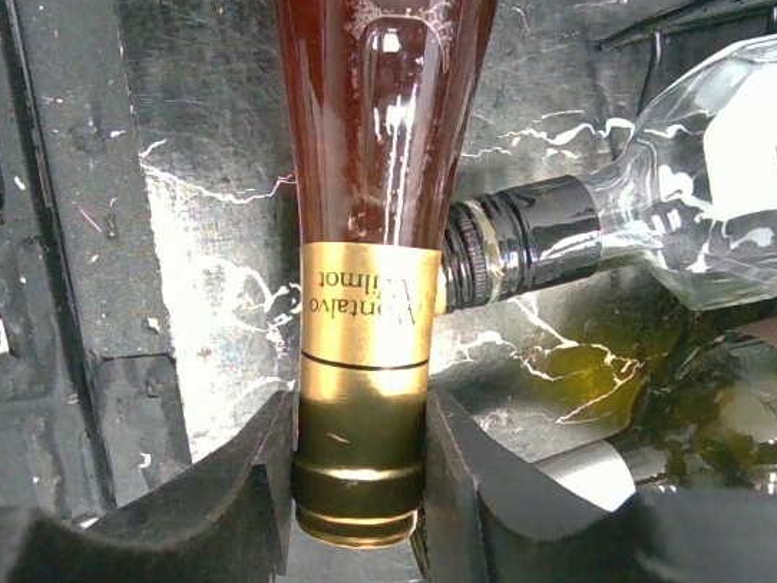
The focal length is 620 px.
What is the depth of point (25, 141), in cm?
19.7
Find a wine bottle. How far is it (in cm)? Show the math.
Pixel: (747, 198)
Edge pixels: (683, 78), (730, 304)
Apparent size = sqrt((730 - 683)**2 + (304 - 78)**2) = 231 px
Actual size ~ 6.3 cm
Depth = focal length * actual size / apparent size = 620 * 6.3 / 231 = 16.9 cm
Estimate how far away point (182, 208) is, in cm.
20.7
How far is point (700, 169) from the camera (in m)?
0.159
